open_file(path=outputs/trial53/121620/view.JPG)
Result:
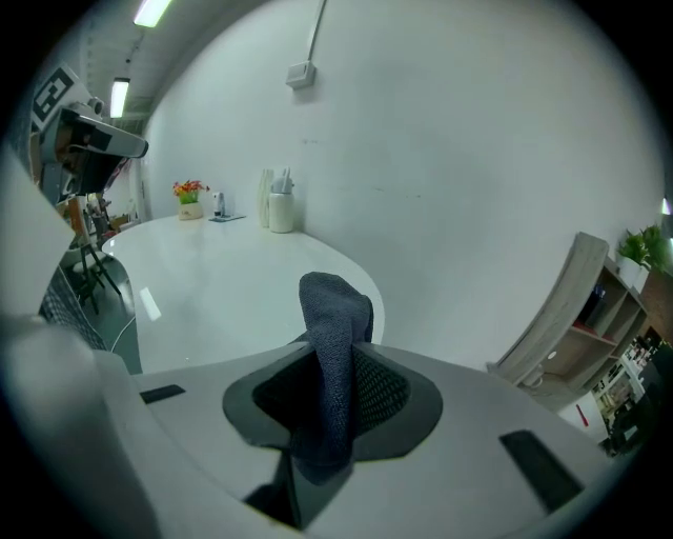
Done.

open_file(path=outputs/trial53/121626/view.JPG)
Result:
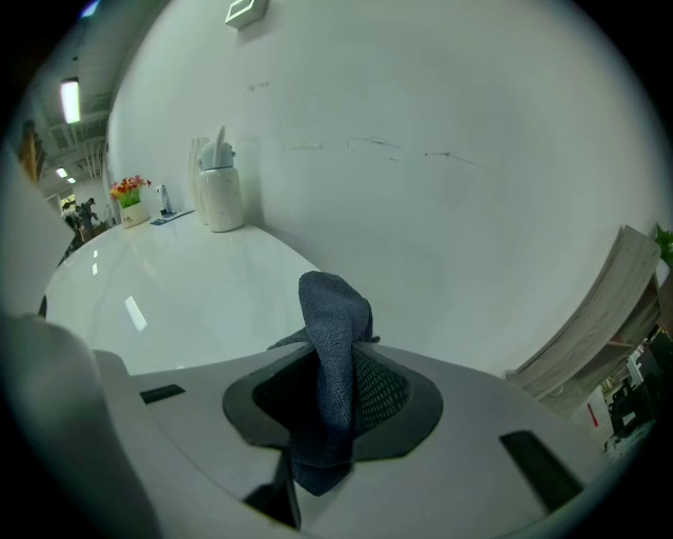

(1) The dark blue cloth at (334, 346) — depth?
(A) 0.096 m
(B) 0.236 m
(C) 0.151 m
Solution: A
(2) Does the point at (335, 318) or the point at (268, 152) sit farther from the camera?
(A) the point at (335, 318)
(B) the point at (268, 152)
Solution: B
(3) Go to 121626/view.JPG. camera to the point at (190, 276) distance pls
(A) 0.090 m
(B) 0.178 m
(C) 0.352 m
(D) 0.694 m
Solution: B
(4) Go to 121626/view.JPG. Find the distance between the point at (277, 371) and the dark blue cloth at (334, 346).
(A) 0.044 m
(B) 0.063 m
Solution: A
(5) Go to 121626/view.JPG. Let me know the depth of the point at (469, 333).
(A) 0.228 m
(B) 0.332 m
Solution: B
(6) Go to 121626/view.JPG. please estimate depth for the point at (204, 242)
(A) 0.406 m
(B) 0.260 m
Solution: B
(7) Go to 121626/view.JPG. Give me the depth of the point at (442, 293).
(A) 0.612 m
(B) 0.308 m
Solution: B
